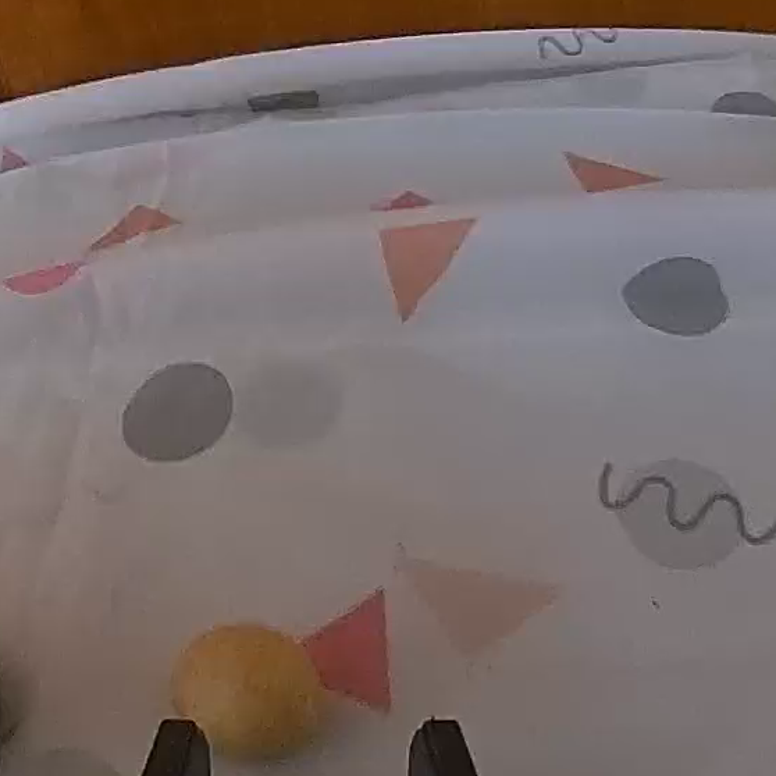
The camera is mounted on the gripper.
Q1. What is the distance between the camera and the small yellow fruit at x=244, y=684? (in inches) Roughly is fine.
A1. 6 in

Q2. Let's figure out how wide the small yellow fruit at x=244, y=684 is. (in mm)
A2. 27 mm

